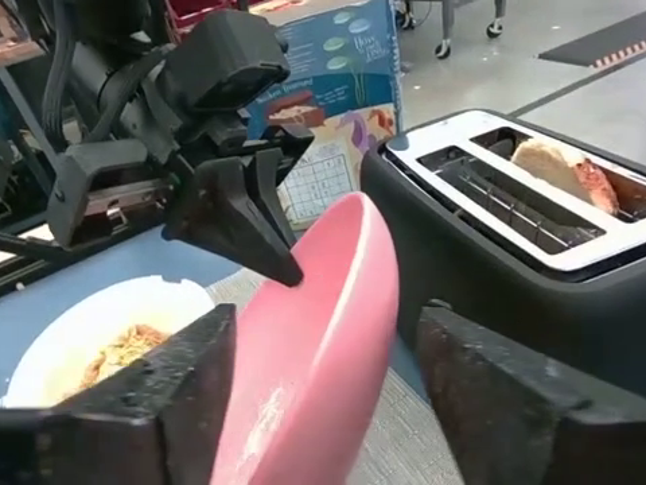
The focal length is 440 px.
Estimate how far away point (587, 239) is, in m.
0.218
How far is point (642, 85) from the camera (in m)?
2.247
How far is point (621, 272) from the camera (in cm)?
19.9
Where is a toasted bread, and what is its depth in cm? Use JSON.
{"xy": [549, 160], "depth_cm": 26.7}
